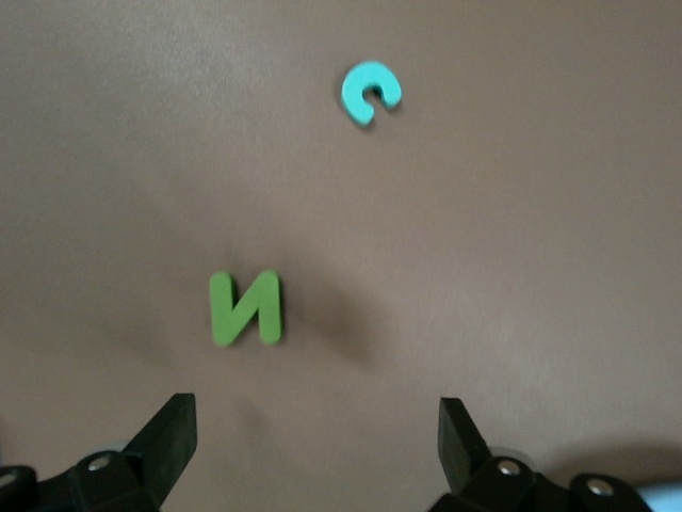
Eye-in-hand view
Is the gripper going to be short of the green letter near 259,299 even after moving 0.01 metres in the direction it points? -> Yes.
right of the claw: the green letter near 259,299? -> No.
